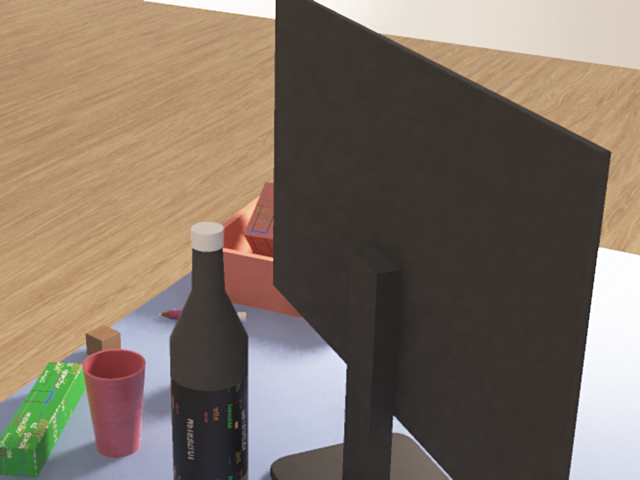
Let me know the depth of pixel (7, 222). Report lengths in m.
Answer: 3.84 m.
Under 2.4 m from the camera, the box located at (41, 420)?
Answer: Yes.
What's the depth of the cube located at (102, 339) in this frame in m?
Answer: 1.45 m.
What depth would a depth sensor at the camera report for the bottle located at (209, 372) in m?
Answer: 1.11 m.
distance from camera to the cup located at (115, 399) in m?
Answer: 1.24 m.
checking depth order, pixel (340, 387) or pixel (163, 287) nearer the camera?
Answer: Pixel (340, 387).
Tell which is farther away: pixel (510, 196) or pixel (153, 384).
Answer: Pixel (153, 384).
